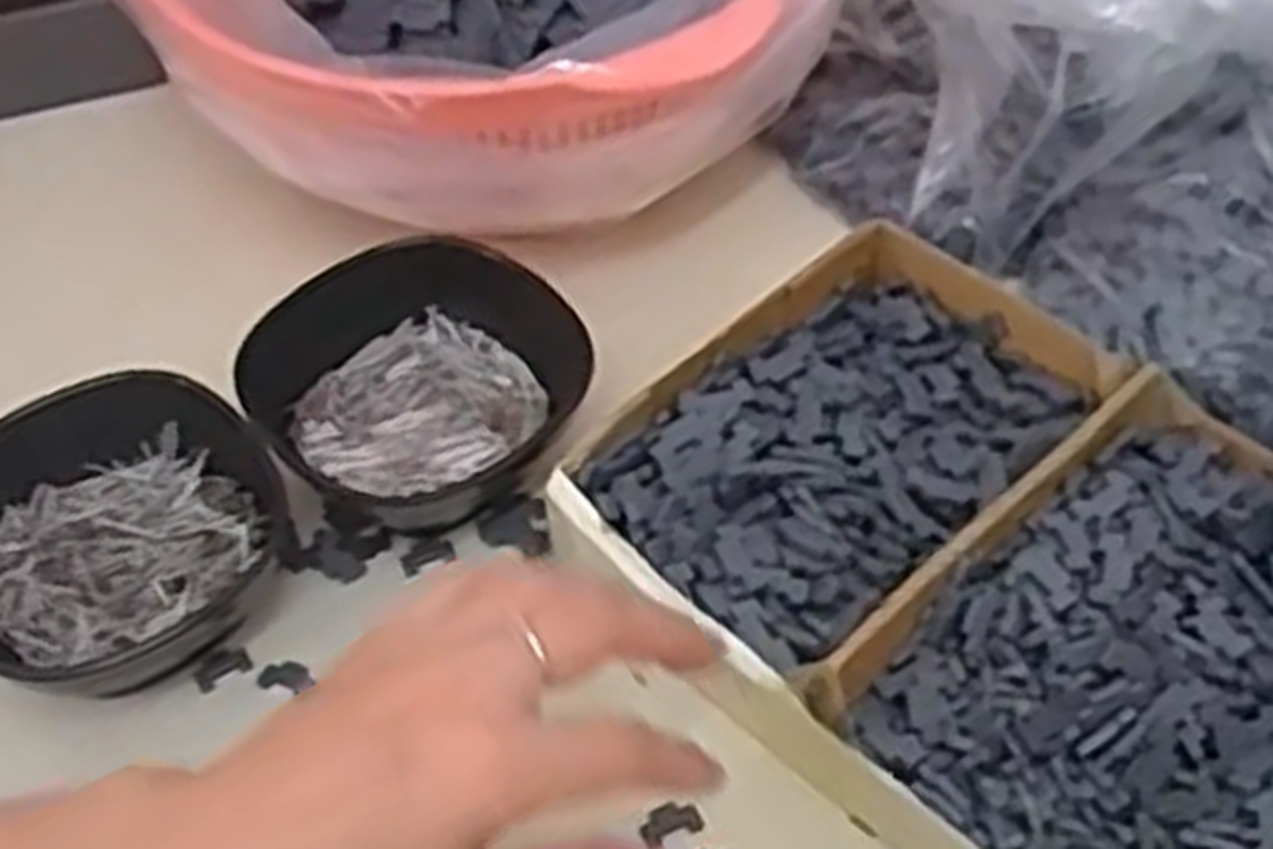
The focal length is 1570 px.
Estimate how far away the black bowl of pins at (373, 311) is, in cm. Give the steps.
Opposite edges: (542, 277), (325, 505)
Actual span ≈ 10.8 cm
Span in pixels = √((542 − 325)² + (505 − 277)²) = 315 px
Distance = focal length × actual span ÷ span in pixels = 1570 × 10.8 ÷ 315 = 53.8 cm
